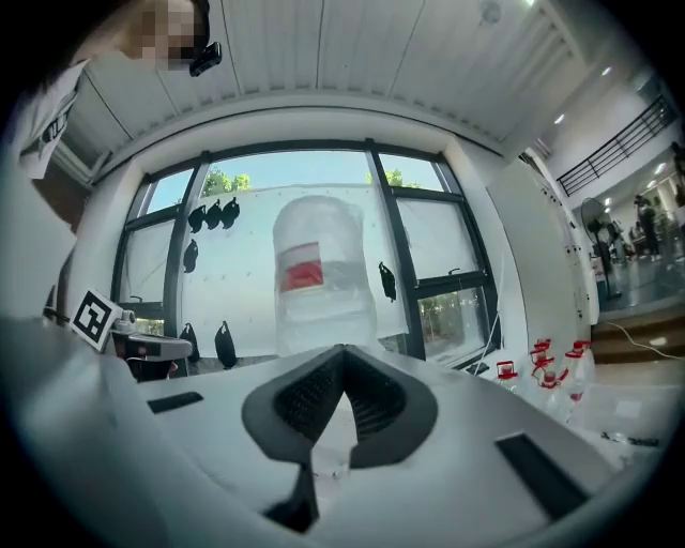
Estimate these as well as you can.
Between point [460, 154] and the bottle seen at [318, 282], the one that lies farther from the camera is point [460, 154].
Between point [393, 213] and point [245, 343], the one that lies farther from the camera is point [393, 213].
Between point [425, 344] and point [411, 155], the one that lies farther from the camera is point [411, 155].
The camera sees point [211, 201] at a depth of 110.8 cm.
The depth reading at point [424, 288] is 110.5 cm.
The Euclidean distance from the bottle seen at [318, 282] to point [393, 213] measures 108.1 cm.
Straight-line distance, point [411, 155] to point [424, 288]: 152.7 cm.
